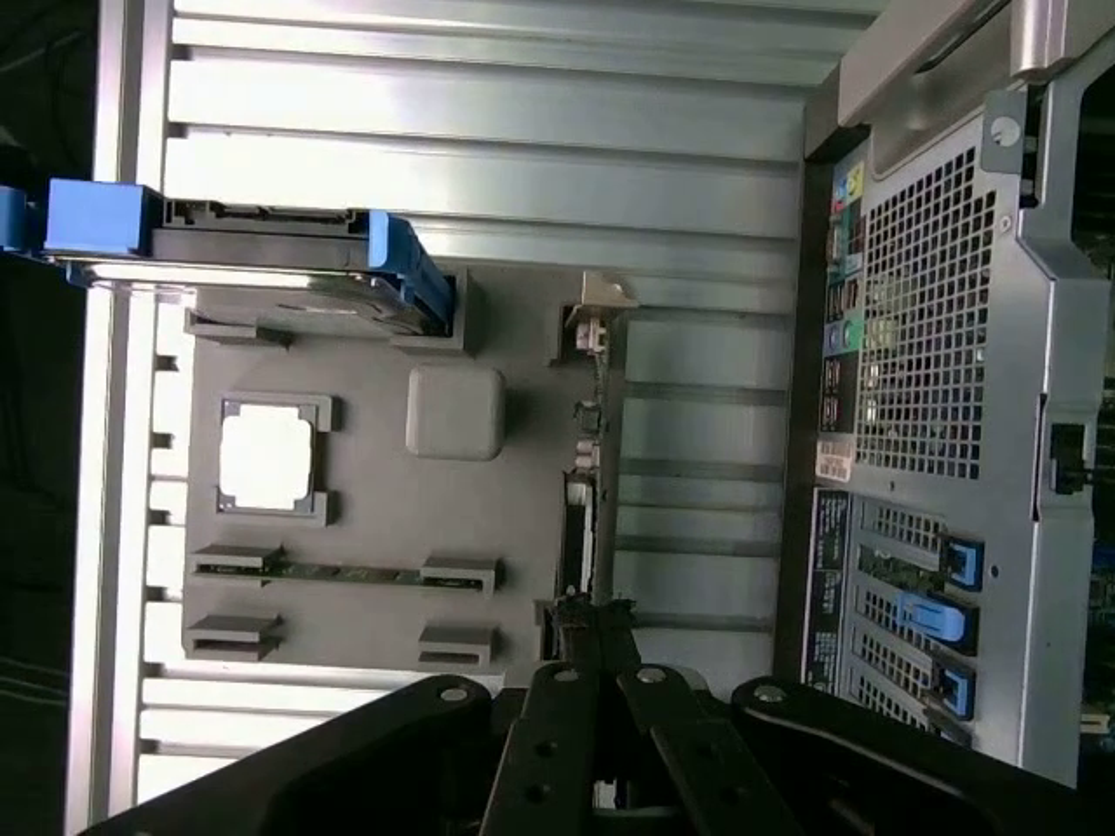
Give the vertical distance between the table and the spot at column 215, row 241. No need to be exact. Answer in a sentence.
It's 6 inches up.

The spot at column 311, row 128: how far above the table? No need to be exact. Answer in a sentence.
It's 0 inches up.

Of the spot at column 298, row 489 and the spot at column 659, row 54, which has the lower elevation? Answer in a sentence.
The spot at column 659, row 54 is lower.

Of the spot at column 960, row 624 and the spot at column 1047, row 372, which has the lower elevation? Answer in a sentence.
The spot at column 960, row 624 is lower.

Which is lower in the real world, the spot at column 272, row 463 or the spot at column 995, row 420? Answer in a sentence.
It's the spot at column 272, row 463.

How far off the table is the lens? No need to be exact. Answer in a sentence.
The camera is at 14 inches.

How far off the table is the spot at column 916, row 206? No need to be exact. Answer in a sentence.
It's 4 inches up.

